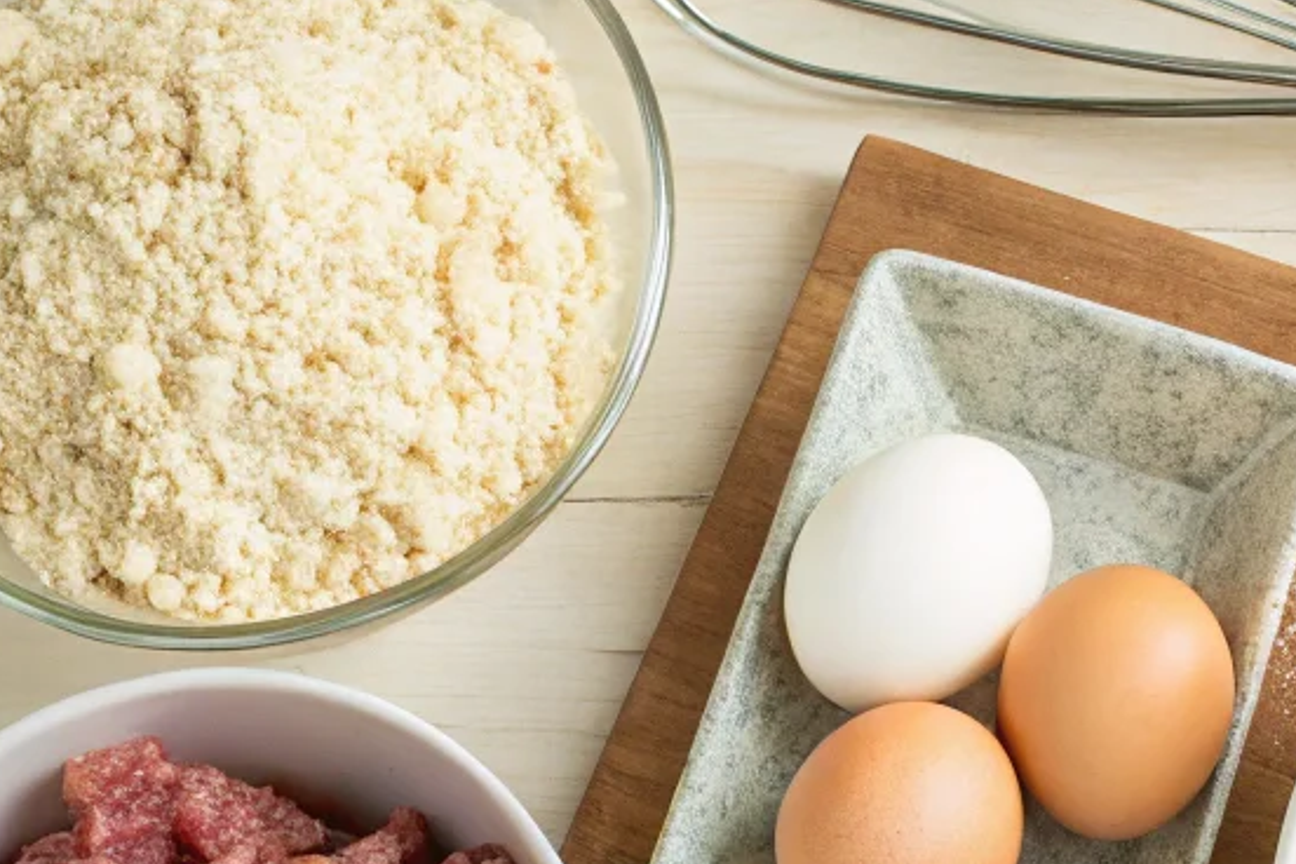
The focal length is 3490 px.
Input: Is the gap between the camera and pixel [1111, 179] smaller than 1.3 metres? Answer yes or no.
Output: Yes
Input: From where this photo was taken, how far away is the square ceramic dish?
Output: I'd say 0.726 metres.
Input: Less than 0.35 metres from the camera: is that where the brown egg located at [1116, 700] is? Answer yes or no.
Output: No
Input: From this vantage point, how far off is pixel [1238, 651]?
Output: Around 0.688 metres.
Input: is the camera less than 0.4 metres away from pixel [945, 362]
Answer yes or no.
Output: No
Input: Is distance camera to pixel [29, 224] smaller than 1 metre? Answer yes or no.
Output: Yes
